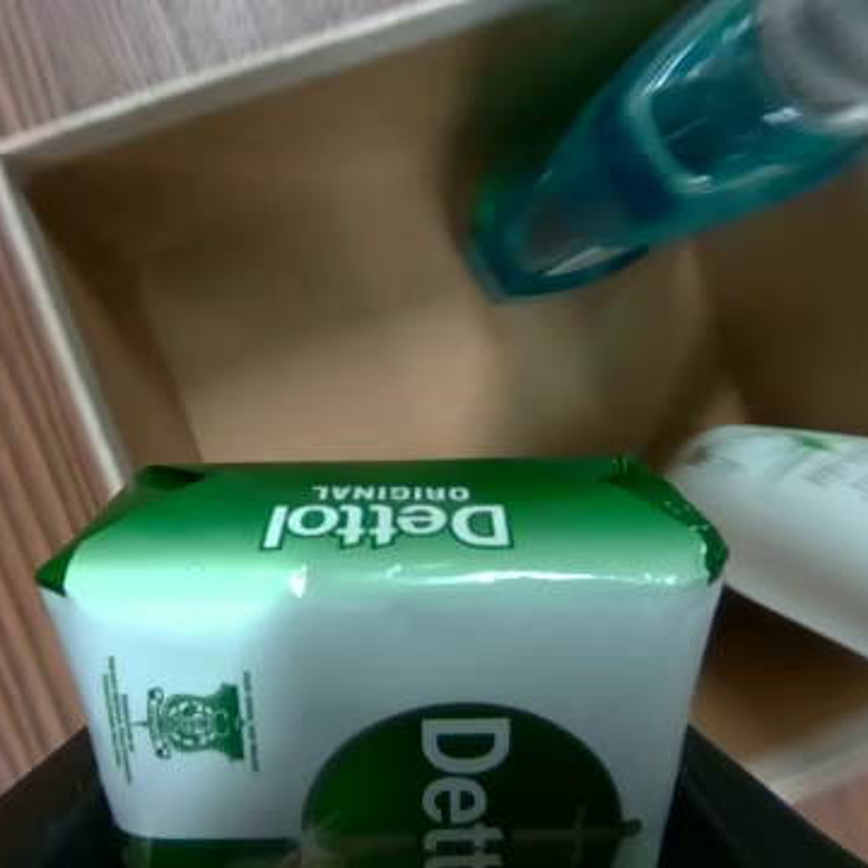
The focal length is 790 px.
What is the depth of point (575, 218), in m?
0.163
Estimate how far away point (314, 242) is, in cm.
25.6
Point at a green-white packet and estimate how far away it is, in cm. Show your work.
Position in the image: (382, 642)
Opposite edges: (71, 664), (698, 664)
Span in the image = 698 − 71 = 627 px
True span ≈ 5.2 cm
Distance from the camera = focal length × true span ÷ span in the image = 790 × 5.2 ÷ 627 = 6.6 cm
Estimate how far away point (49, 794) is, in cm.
6.7
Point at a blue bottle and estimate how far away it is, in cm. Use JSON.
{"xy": [751, 100], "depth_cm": 12.6}
